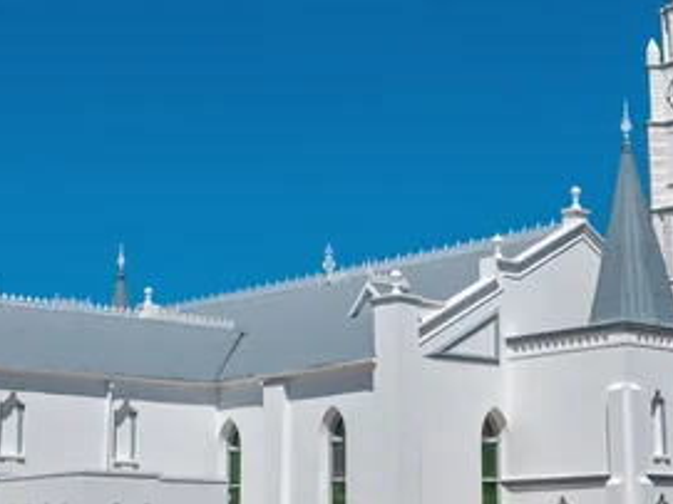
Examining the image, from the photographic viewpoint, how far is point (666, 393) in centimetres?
4546

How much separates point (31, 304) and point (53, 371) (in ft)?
14.5

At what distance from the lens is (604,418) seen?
44.7 m

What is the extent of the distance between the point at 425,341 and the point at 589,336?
178 inches

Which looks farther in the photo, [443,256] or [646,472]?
[443,256]

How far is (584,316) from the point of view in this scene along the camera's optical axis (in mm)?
49815

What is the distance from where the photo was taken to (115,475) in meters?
43.2

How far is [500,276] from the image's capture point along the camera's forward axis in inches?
1882

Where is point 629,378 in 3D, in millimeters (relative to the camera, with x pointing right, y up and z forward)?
(7881, -3405, 44558)

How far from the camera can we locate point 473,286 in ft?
155

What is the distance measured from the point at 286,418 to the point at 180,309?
15.1m

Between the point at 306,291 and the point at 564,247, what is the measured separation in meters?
10.1

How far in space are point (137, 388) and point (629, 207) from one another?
52.6ft

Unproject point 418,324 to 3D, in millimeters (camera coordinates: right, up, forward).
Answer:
(2278, -1998, 46051)

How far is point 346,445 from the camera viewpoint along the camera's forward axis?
47045 mm

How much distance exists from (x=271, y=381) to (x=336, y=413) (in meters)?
3.28

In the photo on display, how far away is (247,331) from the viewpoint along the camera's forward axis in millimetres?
55743

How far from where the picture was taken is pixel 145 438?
169 ft

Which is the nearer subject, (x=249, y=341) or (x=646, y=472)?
(x=646, y=472)

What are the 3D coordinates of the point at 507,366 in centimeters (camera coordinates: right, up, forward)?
(494, -329, 4778)
